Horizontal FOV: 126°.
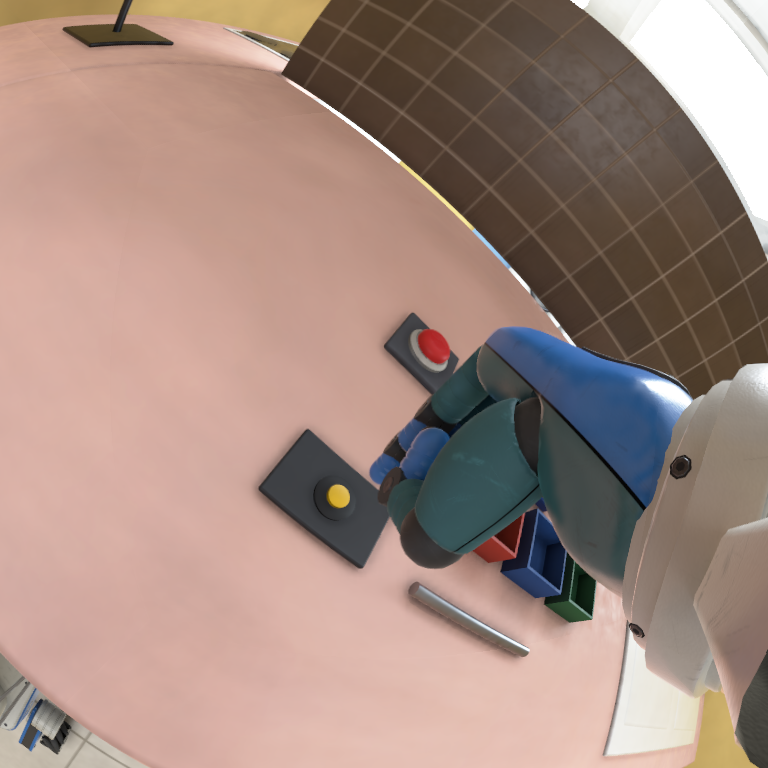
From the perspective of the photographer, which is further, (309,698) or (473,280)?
(473,280)

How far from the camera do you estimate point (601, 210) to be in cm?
60.5

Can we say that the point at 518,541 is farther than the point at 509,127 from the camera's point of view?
No

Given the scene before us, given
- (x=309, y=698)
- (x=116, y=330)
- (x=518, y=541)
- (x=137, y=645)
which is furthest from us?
(x=518, y=541)

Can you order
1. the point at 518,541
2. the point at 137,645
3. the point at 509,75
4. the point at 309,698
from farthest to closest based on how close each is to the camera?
the point at 509,75 > the point at 518,541 > the point at 309,698 > the point at 137,645

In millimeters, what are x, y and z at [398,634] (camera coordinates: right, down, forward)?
(10, 180, 206)

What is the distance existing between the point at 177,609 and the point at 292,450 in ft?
0.42

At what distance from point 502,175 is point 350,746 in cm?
92.5

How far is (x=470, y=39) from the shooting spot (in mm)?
480

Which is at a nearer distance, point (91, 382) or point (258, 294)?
point (91, 382)

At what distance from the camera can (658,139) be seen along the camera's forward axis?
17.54 inches

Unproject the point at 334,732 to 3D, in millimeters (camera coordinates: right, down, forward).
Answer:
(-32, 223, 142)

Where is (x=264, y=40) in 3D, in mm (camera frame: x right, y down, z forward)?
(-468, -1346, 832)

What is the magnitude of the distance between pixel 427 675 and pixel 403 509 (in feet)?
0.65

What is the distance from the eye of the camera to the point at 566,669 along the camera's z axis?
274mm

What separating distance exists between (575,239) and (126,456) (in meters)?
0.86

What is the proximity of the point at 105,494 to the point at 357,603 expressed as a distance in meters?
0.17

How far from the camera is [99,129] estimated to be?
239 millimetres

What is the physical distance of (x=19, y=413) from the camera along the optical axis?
0.410ft

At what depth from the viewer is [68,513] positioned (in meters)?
0.13

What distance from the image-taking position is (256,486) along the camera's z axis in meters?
0.21

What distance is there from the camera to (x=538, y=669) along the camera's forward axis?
0.833 ft

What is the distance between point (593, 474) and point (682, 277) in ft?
2.94
